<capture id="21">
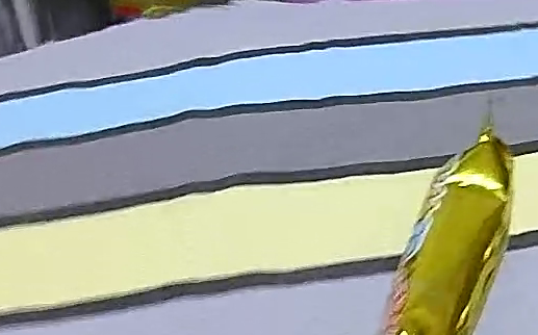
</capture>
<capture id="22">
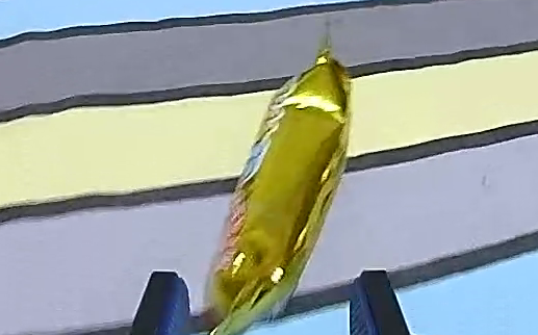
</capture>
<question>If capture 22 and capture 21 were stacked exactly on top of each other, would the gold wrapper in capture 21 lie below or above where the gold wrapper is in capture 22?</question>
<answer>below</answer>
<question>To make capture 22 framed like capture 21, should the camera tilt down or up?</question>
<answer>up</answer>
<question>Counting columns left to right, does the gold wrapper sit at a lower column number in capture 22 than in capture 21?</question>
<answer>yes</answer>
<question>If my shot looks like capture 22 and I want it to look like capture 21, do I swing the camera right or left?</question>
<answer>left</answer>
